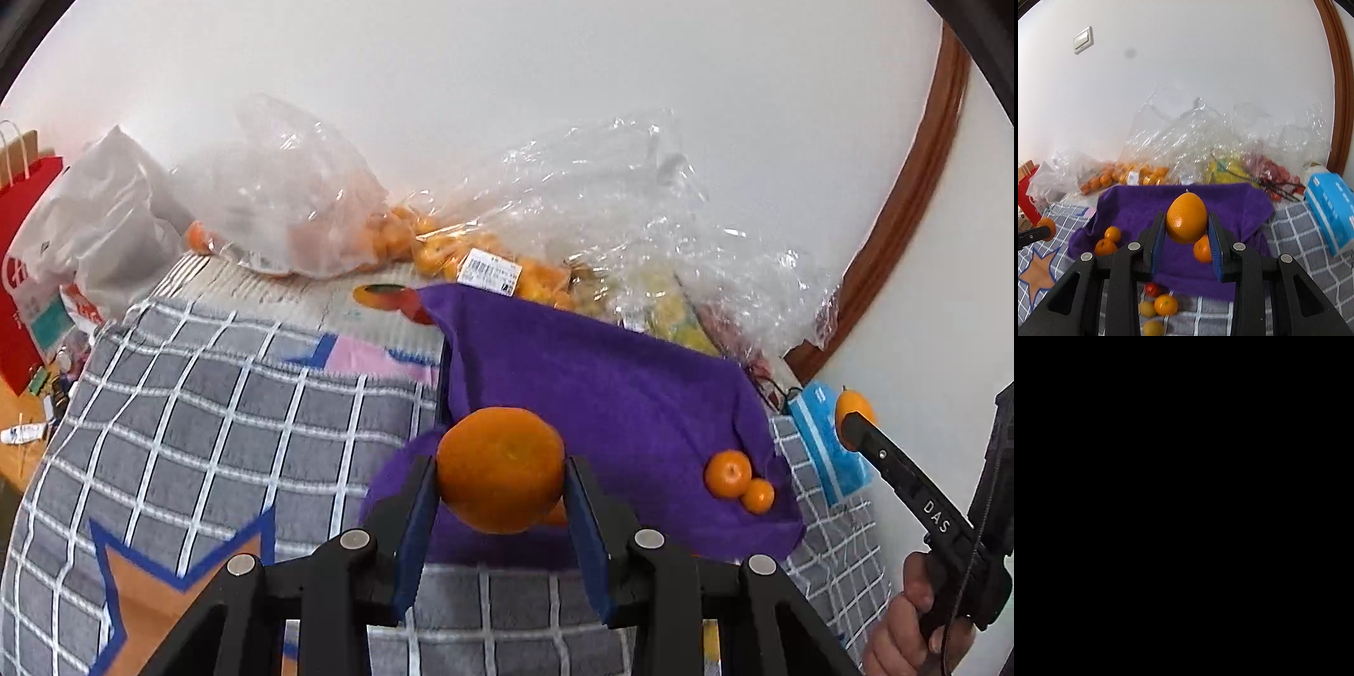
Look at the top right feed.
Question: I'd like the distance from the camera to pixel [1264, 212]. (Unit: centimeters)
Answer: 24.4 centimeters

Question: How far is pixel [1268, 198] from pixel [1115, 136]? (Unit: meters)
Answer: 0.472 meters

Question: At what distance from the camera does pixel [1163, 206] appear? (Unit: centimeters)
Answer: 34.3 centimeters

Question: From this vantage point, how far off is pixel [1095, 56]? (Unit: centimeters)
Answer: 35.1 centimeters

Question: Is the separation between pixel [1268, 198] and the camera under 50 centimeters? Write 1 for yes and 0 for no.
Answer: 1

